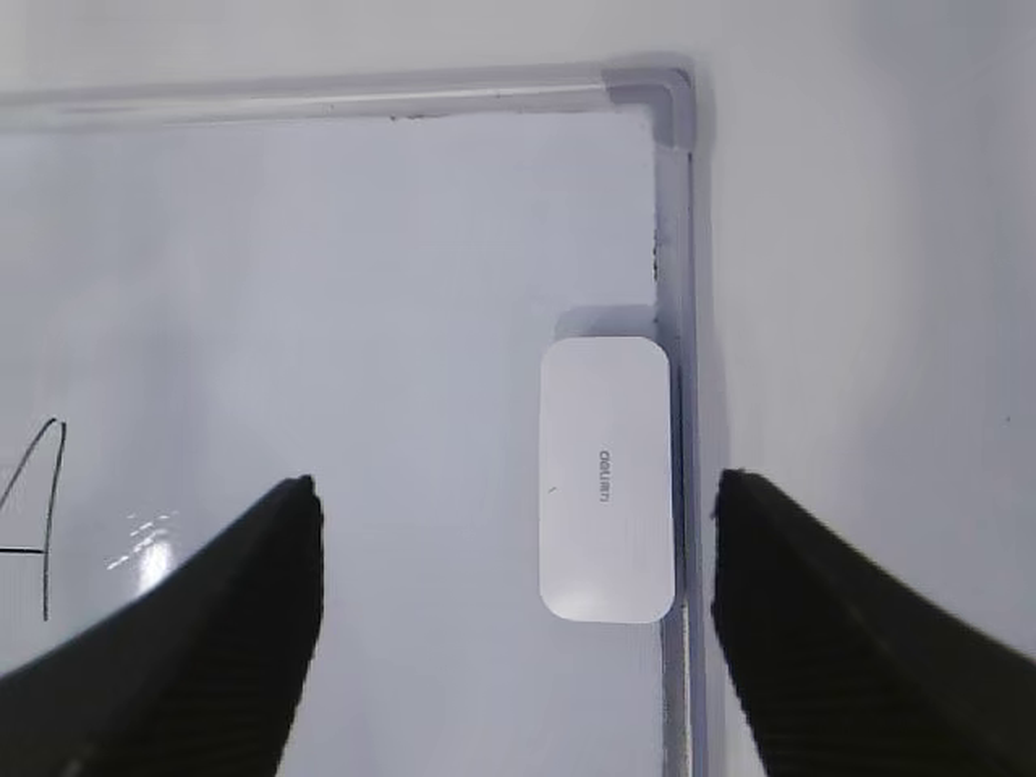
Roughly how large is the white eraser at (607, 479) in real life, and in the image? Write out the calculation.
True span ≈ 13.0 cm
Edge pixels: (607, 337), (607, 620)
Span in pixels = 620 - 337 = 283 px
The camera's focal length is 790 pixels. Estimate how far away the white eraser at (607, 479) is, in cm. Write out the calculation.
Distance from the camera = focal length × true span / span in pixels = 790 × 13.0 / 283 = 36.3 cm
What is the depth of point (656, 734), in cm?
37.1
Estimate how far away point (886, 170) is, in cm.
40.3
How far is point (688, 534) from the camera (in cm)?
38.5
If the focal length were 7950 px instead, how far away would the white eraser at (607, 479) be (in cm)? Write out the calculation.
Distance from the camera = focal length × true span / span in pixels = 7950 × 13.0 / 283 = 365.2 cm
